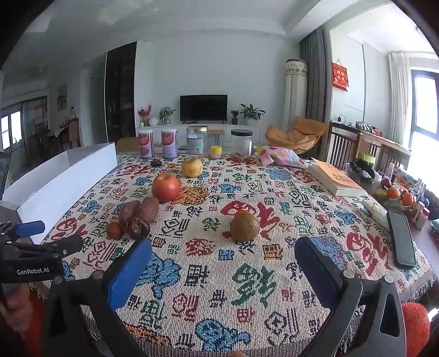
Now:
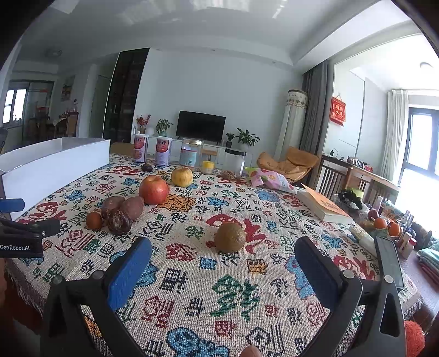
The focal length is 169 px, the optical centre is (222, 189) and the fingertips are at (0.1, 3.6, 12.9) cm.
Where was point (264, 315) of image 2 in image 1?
[280, 299]
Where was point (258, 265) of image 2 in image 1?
[274, 250]
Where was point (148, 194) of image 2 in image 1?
[161, 194]
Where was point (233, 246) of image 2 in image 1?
[248, 235]
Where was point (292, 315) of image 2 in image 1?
[307, 297]
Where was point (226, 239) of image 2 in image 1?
[240, 229]
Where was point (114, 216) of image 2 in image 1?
[132, 224]
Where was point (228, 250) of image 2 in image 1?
[243, 239]
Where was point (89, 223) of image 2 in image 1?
[110, 233]
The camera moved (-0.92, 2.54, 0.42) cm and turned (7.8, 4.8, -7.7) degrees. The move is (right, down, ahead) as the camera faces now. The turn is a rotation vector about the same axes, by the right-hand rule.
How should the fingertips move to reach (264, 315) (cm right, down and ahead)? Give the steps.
Match in image 1: (280, 299)
Lens distortion: large, but it mostly cancels out here
Corrected for the turn = (280, 299) rotated by (-7.8, -4.8, 7.7) degrees = (252, 339)
Disparity in y = 339 − 315 = 24 px
Pixels from centre = 339 − 189 = 150 px
Depth = (focal length × move down − pixels from centre × move ahead) ÷ disparity = (169 × 2.54 − 150 × 0.42) ÷ 24 = (429.26 − 63) ÷ 24 = 366.26 ÷ 24 = 15.3 cm
Right of the camera ≈ 4.9 cm
Down from the camera ≈ 14.7 cm
From the fingertips = (right, down, depth) − fingertips = (4.9, 14.7, 15.3) − (0.1, 3.6, 12.9) = (4.8, 11.1, 2.4) cm
Between the fingers? no
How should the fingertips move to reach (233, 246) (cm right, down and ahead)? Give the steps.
Match in image 1: (248, 235)
Lens distortion: small
Corrected for the turn = (248, 235) rotated by (-7.8, -4.8, 7.7) degrees = (226, 263)
Disparity in y = 263 − 246 = 17 px
Pixels from centre = 263 − 189 = 74 px
Depth = (focal length × move down − pixels from centre × move ahead) ÷ disparity = (169 × 2.54 − 74 × 0.42) ÷ 17 = (429.26 − 31.08) ÷ 17 = 398.18 ÷ 17 = 23.4 cm
Right of the camera ≈ 1.7 cm
Down from the camera ≈ 8.3 cm
From the fingertips = (right, down, depth) − fingertips = (1.7, 8.3, 23.4) − (0.1, 3.6, 12.9) = (1.6, 4.7, 10.5) cm
Between the fingers? no
